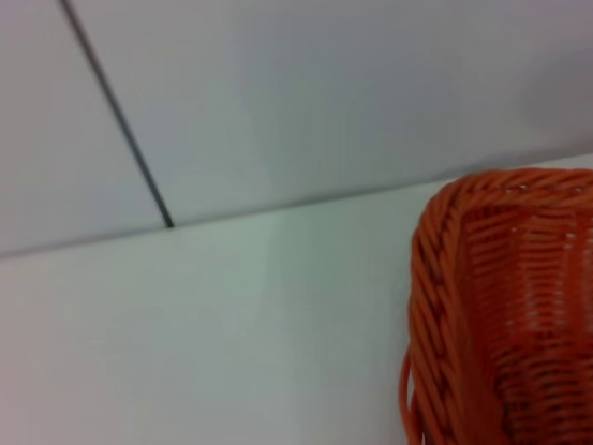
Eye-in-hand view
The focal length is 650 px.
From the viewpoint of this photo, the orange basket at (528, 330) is 32cm away.
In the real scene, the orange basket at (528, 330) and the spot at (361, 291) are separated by 8cm, point to point.
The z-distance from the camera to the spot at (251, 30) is 29cm.
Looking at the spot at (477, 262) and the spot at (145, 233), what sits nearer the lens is the spot at (477, 262).
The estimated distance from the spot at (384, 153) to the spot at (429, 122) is 3cm.
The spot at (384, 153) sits 36cm from the camera.
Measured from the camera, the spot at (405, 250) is 36cm away.
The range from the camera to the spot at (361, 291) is 35cm.
